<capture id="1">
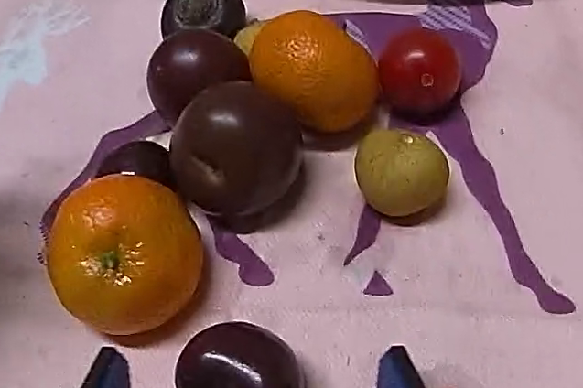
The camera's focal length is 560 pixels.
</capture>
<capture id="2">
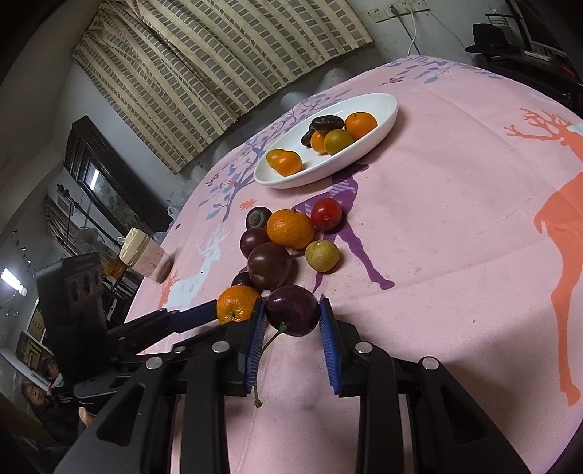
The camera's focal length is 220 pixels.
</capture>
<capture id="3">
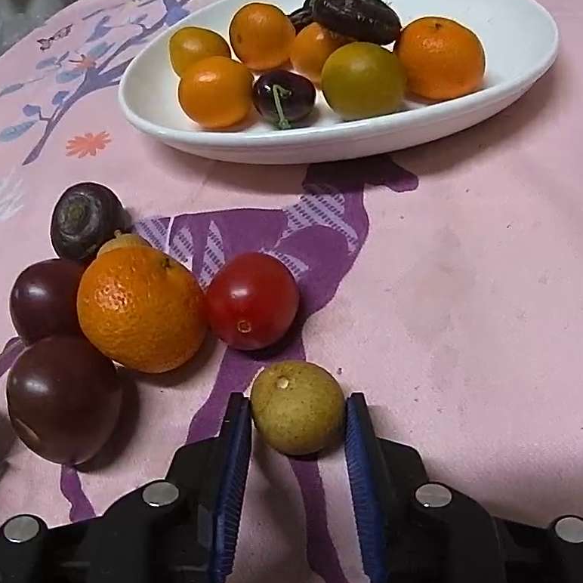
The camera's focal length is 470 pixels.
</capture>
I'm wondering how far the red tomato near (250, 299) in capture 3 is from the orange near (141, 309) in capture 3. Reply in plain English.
Looks like 1.3 inches.

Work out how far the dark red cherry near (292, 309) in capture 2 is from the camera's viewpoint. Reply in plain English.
It's about 4.3 inches away.

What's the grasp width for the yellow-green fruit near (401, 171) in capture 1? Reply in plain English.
1.1 inches or so.

